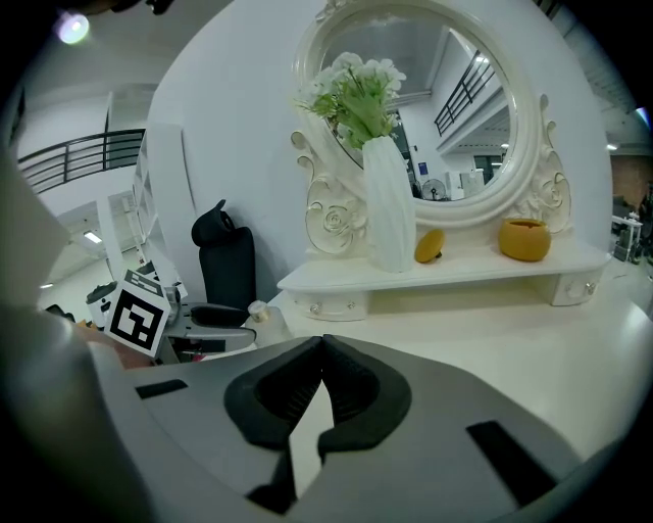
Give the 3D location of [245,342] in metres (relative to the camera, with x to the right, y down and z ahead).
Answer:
(-0.113, 0.116, 0.185)

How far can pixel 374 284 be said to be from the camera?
23.7 centimetres

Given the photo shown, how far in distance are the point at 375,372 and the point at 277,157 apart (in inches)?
22.72

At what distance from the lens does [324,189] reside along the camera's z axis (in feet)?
1.07

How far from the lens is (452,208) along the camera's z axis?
0.23m

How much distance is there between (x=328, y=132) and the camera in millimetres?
267

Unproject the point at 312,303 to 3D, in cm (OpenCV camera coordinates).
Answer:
(-2.8, 8.8, 29.9)

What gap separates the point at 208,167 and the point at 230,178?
23.3 cm

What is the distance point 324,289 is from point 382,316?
0.13 metres

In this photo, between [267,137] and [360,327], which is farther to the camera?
[267,137]

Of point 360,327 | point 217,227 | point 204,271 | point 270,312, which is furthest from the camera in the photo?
point 204,271

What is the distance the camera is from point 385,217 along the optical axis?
0.22 meters

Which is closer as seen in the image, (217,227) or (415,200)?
(415,200)

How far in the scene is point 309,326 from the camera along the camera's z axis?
30.8cm

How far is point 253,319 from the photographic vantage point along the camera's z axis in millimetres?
226

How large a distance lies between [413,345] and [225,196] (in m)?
0.86

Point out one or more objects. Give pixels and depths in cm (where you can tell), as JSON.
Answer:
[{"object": "orange bowl", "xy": [524, 238]}, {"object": "white vase", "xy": [389, 204], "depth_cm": 20.6}]

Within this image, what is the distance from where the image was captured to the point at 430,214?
0.819 feet
